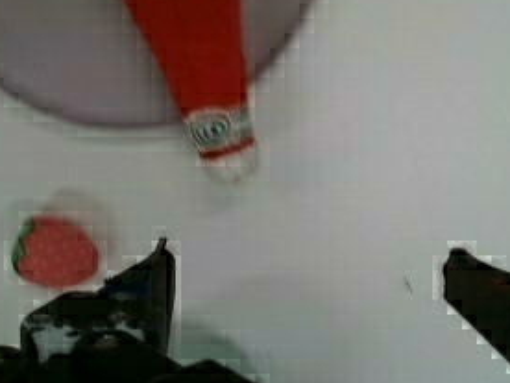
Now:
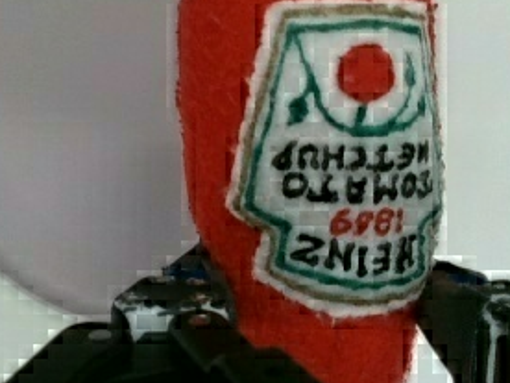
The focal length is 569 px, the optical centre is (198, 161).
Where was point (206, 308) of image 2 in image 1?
on the gripper
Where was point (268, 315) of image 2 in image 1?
moved
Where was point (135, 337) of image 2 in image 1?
on the gripper
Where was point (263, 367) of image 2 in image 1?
on the gripper
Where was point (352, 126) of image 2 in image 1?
out of view
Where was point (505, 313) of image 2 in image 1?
on the gripper
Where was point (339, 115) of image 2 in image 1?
out of view
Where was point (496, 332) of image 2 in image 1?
on the gripper
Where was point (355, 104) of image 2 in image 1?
out of view
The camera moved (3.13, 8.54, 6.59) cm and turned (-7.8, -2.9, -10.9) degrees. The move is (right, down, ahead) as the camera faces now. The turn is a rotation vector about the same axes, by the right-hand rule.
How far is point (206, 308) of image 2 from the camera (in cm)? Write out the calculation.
Same point in image 1: it moves with the camera, so can't triangulate
Estimated depth ≈ 11.5 cm
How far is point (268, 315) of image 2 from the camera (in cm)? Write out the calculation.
Same point in image 1: it moved, so can't triangulate
Estimated depth ≈ 13.2 cm
